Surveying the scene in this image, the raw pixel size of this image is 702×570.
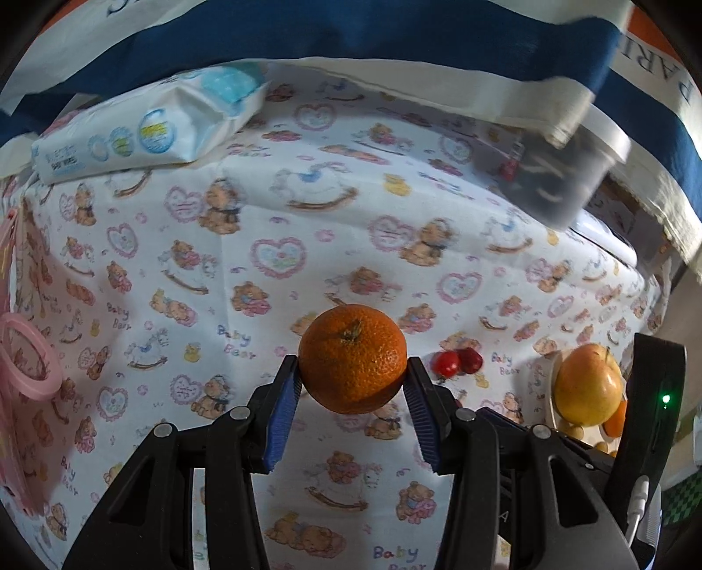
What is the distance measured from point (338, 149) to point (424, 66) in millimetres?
89

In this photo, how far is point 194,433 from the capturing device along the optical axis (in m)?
0.067

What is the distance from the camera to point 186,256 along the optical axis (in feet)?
0.543

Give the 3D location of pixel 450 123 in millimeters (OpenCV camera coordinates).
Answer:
(108, -181, 234)

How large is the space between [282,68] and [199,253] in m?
0.198

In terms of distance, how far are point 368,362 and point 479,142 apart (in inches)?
10.02

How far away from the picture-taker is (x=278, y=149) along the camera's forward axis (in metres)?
0.153

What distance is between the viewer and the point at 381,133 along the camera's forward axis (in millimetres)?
204

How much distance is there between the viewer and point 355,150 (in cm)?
17.6

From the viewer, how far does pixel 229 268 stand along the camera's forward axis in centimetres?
17.3

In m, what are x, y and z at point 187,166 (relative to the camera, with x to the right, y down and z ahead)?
(-0.096, -0.075, 0.126)

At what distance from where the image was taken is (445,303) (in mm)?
202

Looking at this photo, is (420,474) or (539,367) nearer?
(420,474)

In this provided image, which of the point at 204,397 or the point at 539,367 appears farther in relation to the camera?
the point at 539,367

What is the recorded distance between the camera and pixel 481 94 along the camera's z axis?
0.149 meters

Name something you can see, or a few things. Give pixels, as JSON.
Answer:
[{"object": "striped blue-and-white fabric", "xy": [351, 49]}]

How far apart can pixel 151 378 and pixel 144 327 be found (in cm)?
5.4

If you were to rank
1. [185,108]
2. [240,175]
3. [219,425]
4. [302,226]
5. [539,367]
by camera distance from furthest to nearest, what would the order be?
[539,367]
[302,226]
[240,175]
[185,108]
[219,425]
